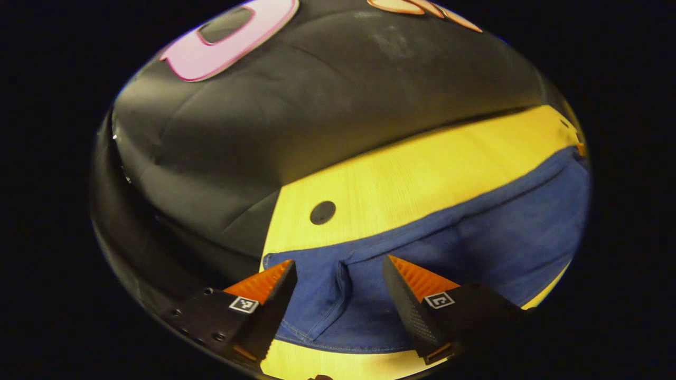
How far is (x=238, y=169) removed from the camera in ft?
1.127

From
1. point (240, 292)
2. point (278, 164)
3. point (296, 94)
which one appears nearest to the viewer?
point (240, 292)

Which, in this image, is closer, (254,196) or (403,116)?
(403,116)

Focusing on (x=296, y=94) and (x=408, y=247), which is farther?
(x=296, y=94)

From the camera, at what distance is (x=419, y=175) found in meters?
0.229

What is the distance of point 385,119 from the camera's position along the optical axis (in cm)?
26.2

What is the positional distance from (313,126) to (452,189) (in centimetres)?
25.1

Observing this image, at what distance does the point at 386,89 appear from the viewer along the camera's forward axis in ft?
0.710

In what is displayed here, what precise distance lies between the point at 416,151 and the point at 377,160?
75 mm

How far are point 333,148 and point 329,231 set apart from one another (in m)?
0.179

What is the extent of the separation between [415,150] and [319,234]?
0.746 ft

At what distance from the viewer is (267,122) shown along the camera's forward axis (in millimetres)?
264

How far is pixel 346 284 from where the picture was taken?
0.543ft

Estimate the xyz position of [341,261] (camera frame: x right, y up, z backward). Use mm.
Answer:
(4, -93, -188)

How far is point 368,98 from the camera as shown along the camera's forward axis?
0.233 m

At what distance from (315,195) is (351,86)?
22.6 cm

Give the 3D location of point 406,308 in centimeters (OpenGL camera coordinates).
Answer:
(4.4, -8.2, -7.6)

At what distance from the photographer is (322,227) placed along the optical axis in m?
0.247

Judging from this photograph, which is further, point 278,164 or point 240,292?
point 278,164

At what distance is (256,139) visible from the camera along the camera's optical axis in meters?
0.290

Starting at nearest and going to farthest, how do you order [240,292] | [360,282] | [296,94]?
[240,292] → [360,282] → [296,94]

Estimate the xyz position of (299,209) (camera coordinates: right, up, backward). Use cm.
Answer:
(-7.1, -3.4, -30.3)

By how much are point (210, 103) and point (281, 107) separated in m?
0.156
